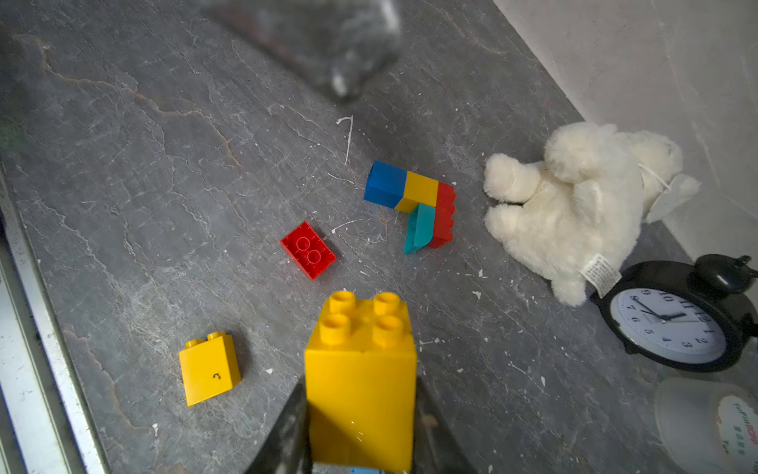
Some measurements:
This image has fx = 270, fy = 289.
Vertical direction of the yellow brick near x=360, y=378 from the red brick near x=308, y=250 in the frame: down
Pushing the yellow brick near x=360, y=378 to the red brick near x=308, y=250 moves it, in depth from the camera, farther
